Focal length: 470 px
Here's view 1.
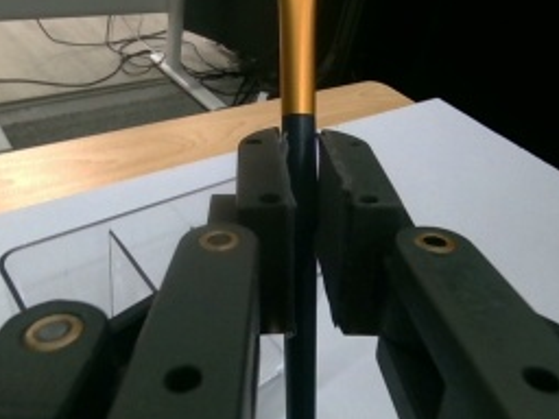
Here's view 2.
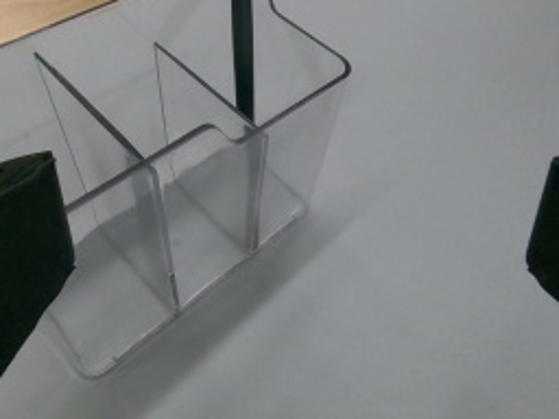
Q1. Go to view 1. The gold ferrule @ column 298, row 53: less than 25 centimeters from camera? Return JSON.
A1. {"value": true}

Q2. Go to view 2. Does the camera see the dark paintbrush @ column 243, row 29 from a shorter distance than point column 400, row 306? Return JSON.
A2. {"value": true}

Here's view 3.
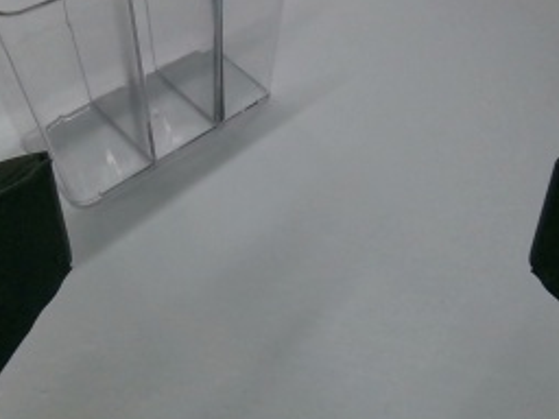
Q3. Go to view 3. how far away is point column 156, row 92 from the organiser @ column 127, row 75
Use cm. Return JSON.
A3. {"value_cm": 1.9}

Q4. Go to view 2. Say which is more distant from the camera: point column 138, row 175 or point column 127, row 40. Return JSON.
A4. {"value": "point column 127, row 40"}

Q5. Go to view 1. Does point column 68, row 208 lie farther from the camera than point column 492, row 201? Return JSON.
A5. {"value": false}

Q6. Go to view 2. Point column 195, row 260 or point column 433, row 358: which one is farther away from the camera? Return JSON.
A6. {"value": "point column 433, row 358"}

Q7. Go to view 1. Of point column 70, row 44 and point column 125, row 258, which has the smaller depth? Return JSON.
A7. {"value": "point column 125, row 258"}

